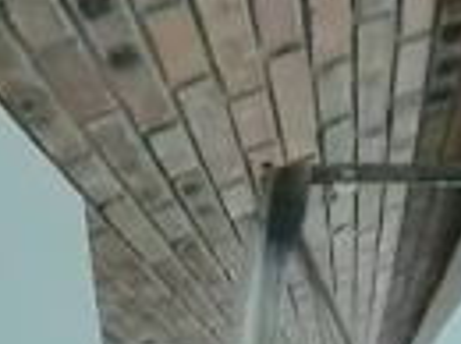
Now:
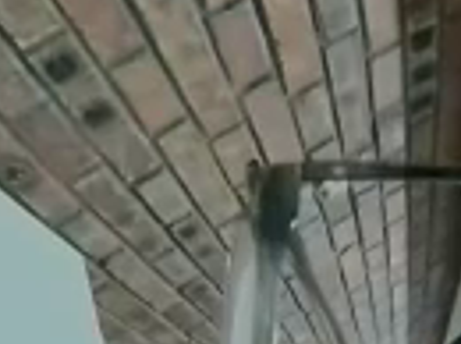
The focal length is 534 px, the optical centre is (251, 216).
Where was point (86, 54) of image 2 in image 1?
out of view
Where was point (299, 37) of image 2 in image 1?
[335, 10]
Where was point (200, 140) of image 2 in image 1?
[219, 98]
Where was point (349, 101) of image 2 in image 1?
[371, 82]
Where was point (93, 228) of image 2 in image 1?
[99, 172]
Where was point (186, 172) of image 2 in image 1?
[199, 128]
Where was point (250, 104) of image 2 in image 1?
[274, 70]
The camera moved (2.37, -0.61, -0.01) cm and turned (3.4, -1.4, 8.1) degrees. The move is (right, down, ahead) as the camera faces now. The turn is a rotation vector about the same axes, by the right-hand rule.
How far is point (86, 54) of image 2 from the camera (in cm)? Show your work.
In image 1: out of view, so can't triangulate
Depth: about 51.4 cm
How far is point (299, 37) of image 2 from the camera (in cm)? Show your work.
In image 1: (335, 10)
Lens distortion: too large to triangulate
Depth: about 61.5 cm
